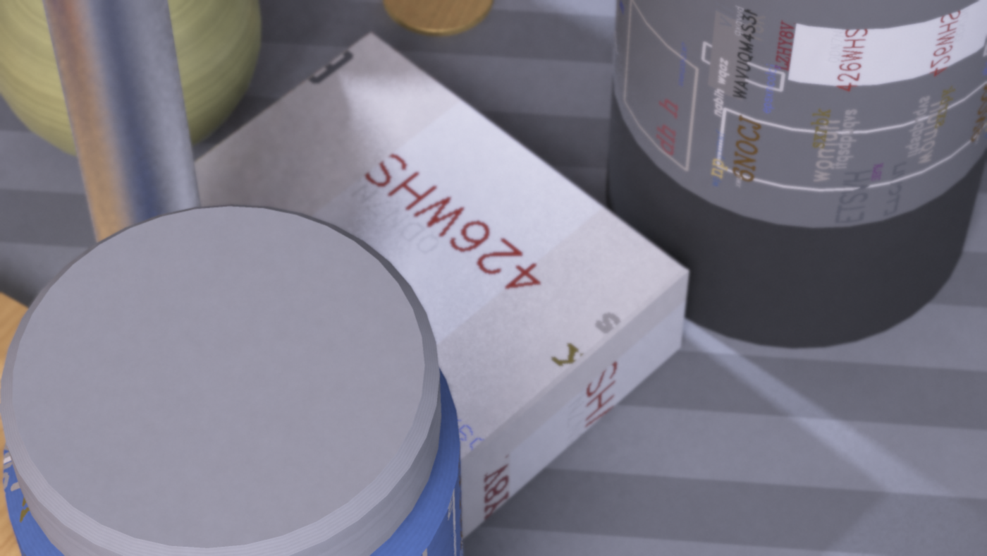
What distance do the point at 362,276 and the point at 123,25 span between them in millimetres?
59

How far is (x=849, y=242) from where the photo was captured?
450 mm

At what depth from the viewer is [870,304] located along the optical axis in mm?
469

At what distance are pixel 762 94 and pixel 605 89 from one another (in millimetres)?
103

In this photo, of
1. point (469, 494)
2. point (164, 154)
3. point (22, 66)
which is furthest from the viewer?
point (22, 66)

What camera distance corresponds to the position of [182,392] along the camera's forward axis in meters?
0.322

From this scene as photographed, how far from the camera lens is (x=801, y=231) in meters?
0.447

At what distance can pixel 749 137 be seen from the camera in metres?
0.429

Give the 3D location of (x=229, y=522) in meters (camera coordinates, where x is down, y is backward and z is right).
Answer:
(0.032, -0.310, -0.034)

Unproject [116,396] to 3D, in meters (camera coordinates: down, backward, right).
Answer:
(0.016, -0.322, -0.051)

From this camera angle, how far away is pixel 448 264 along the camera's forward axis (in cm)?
45.6

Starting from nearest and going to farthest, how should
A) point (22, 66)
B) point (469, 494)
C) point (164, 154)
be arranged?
point (164, 154), point (469, 494), point (22, 66)

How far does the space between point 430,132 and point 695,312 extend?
6.4cm

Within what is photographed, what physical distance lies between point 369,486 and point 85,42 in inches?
3.61

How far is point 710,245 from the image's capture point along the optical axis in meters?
0.459

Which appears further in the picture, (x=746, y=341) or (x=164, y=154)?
(x=746, y=341)

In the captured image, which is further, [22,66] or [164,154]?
[22,66]

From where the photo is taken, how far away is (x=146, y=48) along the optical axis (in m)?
0.367

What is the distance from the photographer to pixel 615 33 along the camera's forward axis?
1.501ft

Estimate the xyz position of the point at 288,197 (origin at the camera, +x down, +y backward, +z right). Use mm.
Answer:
(-16, -466, -40)

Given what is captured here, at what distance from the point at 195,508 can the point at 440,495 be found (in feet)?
0.127

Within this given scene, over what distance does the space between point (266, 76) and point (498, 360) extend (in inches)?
4.34

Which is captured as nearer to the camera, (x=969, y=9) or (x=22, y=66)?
(x=969, y=9)
